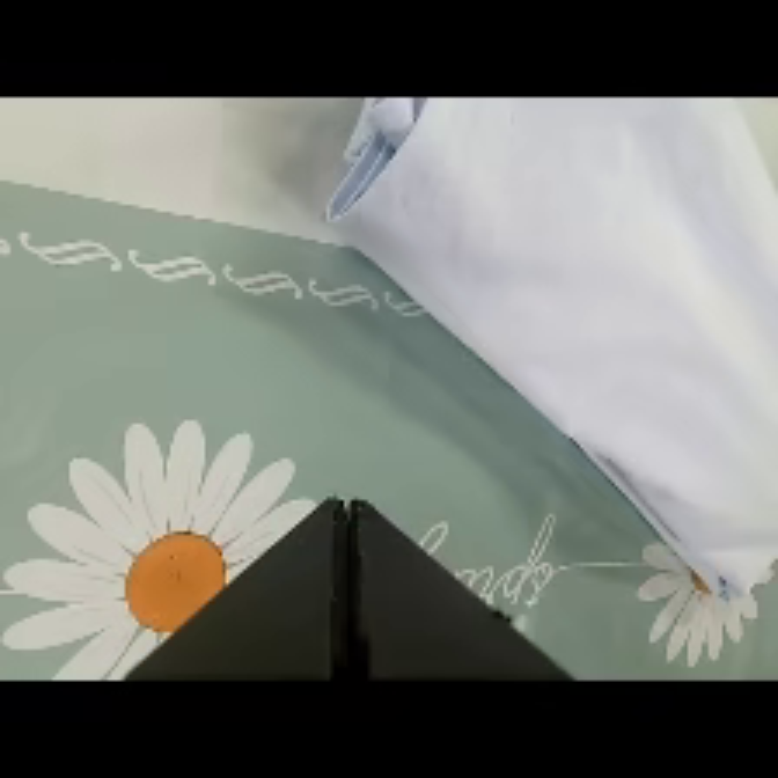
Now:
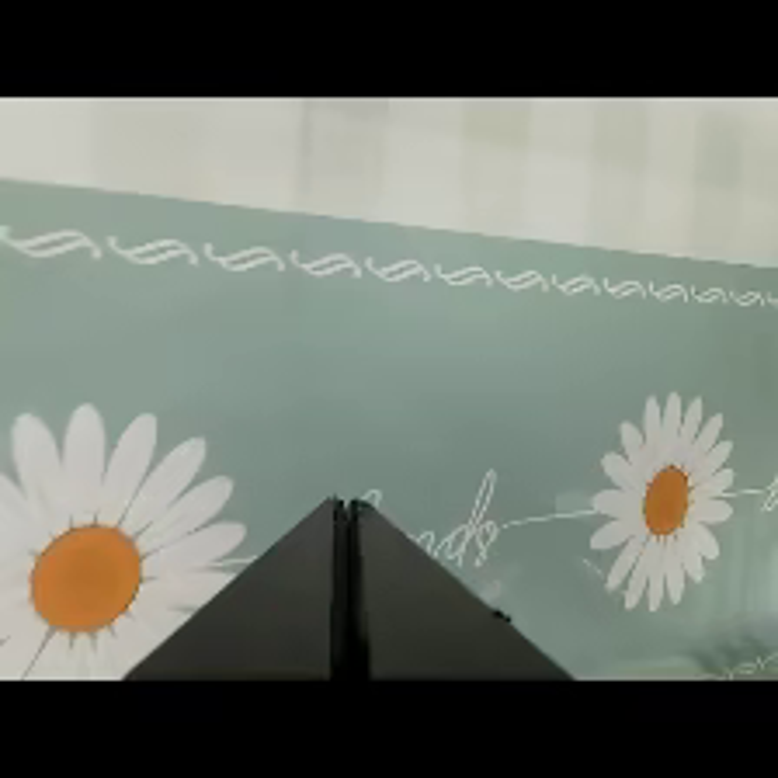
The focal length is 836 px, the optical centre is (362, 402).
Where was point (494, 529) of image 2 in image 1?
[550, 571]
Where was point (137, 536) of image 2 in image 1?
[225, 547]
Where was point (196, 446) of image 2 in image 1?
[286, 465]
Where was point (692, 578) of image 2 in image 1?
[730, 637]
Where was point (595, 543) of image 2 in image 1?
[642, 594]
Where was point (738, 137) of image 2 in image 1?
out of view
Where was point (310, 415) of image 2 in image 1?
[391, 445]
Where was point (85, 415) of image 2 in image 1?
[190, 427]
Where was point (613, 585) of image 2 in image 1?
[656, 636]
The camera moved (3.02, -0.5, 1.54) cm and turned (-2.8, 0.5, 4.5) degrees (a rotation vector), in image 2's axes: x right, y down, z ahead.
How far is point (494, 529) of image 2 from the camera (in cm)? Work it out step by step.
Same point in image 1: (550, 571)
Lens distortion: small
Without the rotation = (550, 571) rotated by (2.8, -0.5, -4.5) degrees = (552, 514)
Shift in x = 552 − 494 = 58 px
Pixels from centre = 552 − 362 = 190 px
Depth = (focal length × move right − pixels from centre × move ahead) / shift = (836 × 3.02 − 190 × 1.54) / 58 = (2524.72 − 292.6) / 58 = 2232.12 / 58 = 38.5 cm
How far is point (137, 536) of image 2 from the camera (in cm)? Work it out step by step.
Same point in image 1: (225, 547)
Lens distortion: small
Without the rotation = (225, 547) rotated by (2.8, -0.5, -4.5) degrees = (229, 516)
Shift in x = 229 − 137 = 92 px
Pixels from centre = 229 − 362 = -133 px
Depth = (focal length × move right − pixels from centre × move ahead) / shift = (836 × 3.02 − (-133) × 1.54) / 92 = (2524.72 − (-204.82)) / 92 = 2729.54 / 92 = 29.7 cm
